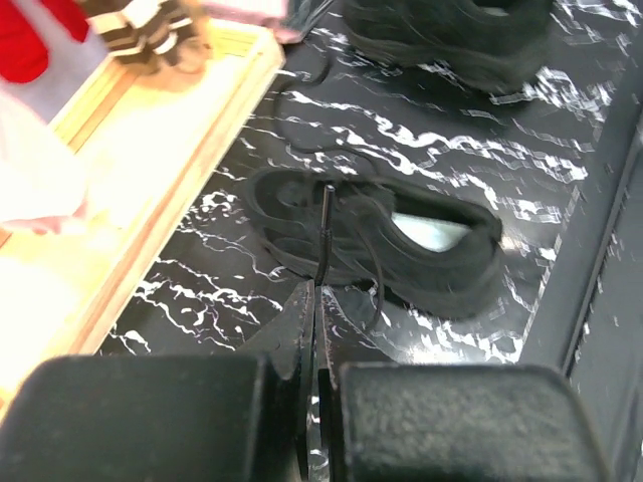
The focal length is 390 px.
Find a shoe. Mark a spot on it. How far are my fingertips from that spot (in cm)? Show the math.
Where the fingertips would meet: at (317, 295), depth ≈ 14.9 cm
Shoe: at (492, 40), depth ≈ 43.2 cm
Ahead = object depth − fingertip depth = 43.2 − 14.9 = 28.3 cm
Right of the fingertips ≈ 19.1 cm
Down from the fingertips ≈ -24.7 cm
Straight-line distance = √(ahead² + right² + down²) = √(28.3² + 19.1² + (-24.7)²) = 42.1 cm
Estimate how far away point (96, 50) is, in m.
0.56
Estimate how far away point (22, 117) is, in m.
0.35
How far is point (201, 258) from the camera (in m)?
0.46
